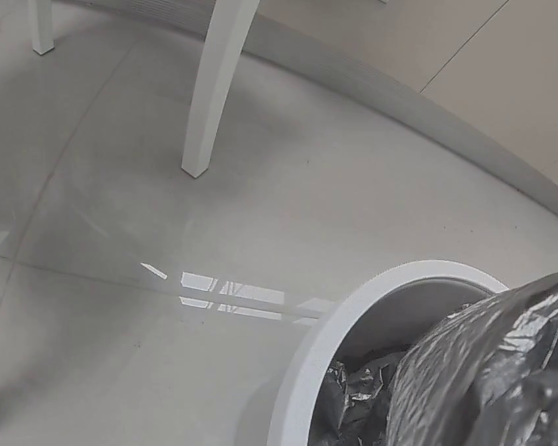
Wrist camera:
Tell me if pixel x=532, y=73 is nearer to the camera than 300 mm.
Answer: no
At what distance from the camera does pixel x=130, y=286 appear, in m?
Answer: 0.362 m
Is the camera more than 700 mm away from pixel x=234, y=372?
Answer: no
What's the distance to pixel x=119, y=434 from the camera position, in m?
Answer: 0.282 m
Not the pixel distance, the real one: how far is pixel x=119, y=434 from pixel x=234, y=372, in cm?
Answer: 13.1 cm
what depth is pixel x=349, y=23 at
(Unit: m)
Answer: 0.493 m
